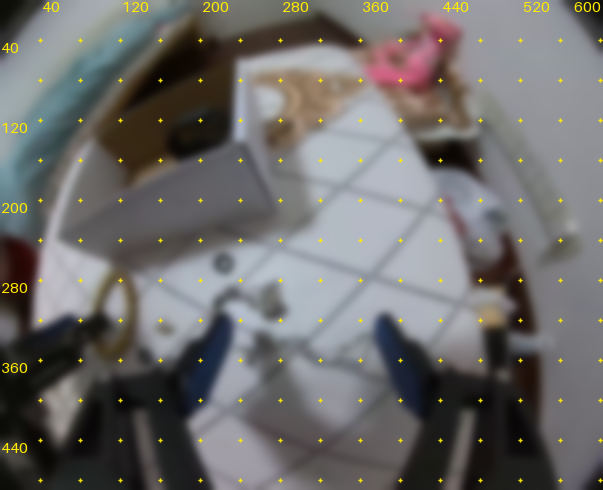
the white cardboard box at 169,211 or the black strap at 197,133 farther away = The black strap
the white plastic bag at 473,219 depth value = 39.8 centimeters
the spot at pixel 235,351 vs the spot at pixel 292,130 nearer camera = The spot at pixel 235,351
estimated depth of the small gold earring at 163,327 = 14.7 centimeters
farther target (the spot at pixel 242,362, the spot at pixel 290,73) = The spot at pixel 290,73
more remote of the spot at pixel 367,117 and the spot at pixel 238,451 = The spot at pixel 367,117
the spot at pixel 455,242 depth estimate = 13.8 centimeters
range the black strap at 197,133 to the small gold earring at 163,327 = 14.8 centimeters
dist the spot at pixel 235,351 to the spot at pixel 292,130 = 18.1 centimeters
